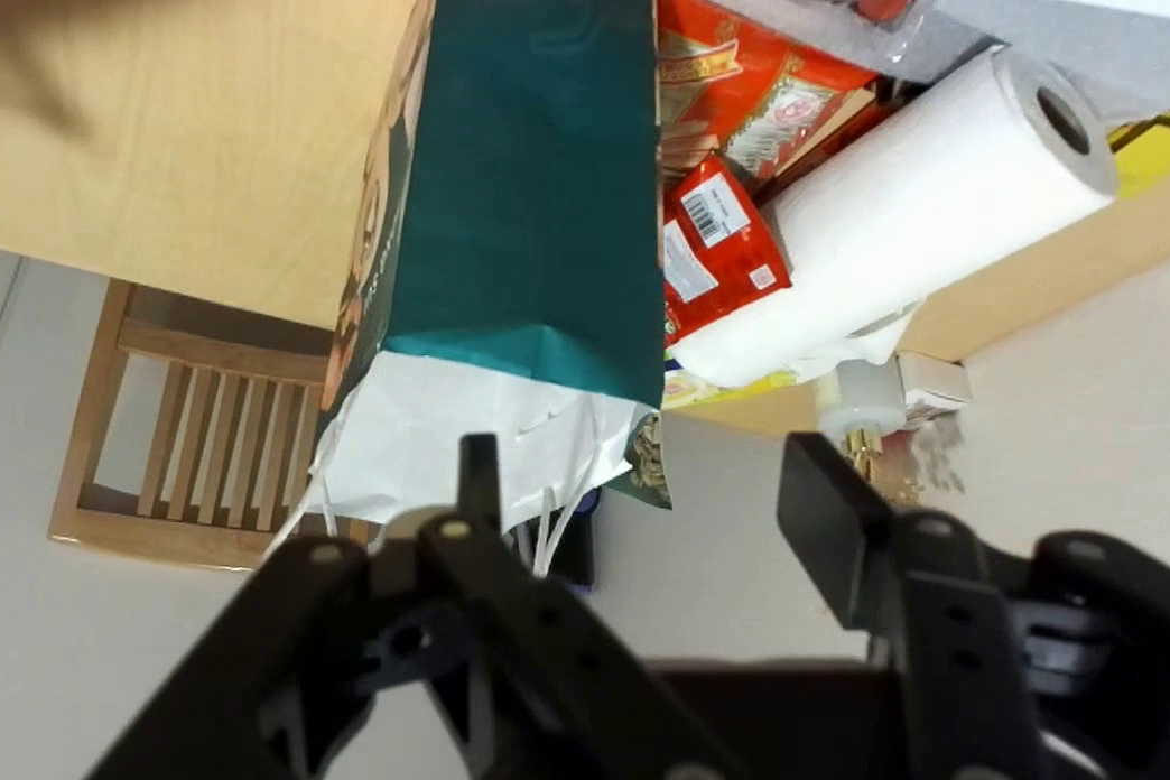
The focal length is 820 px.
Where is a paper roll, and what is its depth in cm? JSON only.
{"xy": [983, 169], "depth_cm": 45.7}
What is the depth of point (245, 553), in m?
1.258
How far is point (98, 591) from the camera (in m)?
1.251
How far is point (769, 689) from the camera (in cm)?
9.4
